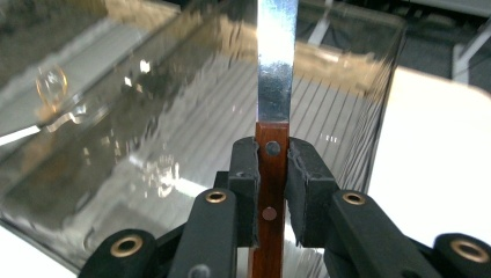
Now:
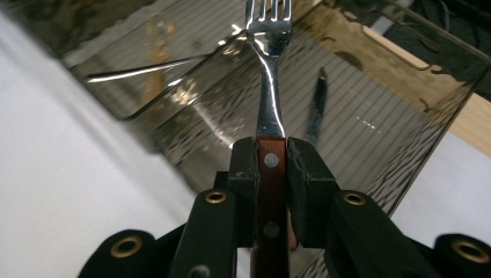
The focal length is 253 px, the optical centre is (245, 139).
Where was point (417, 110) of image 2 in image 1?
[357, 98]
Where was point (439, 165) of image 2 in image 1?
[398, 145]
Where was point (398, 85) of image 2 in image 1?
[329, 78]
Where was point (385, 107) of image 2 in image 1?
[323, 102]
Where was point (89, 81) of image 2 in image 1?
out of view
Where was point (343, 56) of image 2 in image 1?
hidden
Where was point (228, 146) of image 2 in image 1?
[155, 193]
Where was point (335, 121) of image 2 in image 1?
hidden
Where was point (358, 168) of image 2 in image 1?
hidden
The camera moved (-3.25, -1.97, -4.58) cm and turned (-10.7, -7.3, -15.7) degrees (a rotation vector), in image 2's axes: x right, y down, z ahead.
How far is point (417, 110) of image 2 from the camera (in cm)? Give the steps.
Match in image 1: (357, 98)
Lens distortion: small
Without the rotation = (357, 98) rotated by (10.7, 7.3, 15.7) degrees = (418, 84)
Parallax in y = 84 − 110 = -26 px
Pixels from centre = 84 − 139 = -55 px
Depth = (focal length × move down − pixels from centre × move ahead) ÷ parallax = (253 × (-1.97) − (-55) × (-4.58)) ÷ (-26) = (-498.41 − 251.9) ÷ (-26) = -750.31 ÷ (-26) = 28.9 cm
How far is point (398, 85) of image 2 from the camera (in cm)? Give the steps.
Match in image 1: (329, 78)
Lens distortion: small
Without the rotation = (329, 78) rotated by (10.7, 7.3, 15.7) degrees = (395, 54)
Parallax in y = 54 − 85 = -31 px
Pixels from centre = 54 − 139 = -85 px
Depth = (focal length × move down − pixels from centre × move ahead) ÷ parallax = (253 × (-1.97) − (-85) × (-4.58)) ÷ (-31) = (-498.41 − 389.3) ÷ (-31) = -887.71 ÷ (-31) = 28.6 cm
